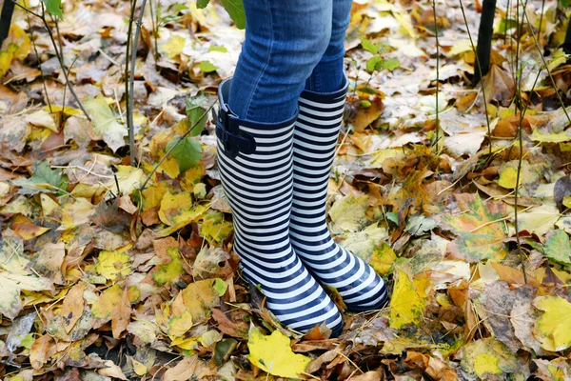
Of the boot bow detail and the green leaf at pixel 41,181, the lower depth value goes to the boot bow detail.
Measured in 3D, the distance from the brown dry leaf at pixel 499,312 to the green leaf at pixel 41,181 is 83 cm.
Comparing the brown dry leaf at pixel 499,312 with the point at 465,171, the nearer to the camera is the brown dry leaf at pixel 499,312.
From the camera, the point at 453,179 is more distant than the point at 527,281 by 27 cm.
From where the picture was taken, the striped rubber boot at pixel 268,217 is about 127 cm away.
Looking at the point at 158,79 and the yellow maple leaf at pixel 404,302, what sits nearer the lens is the yellow maple leaf at pixel 404,302.
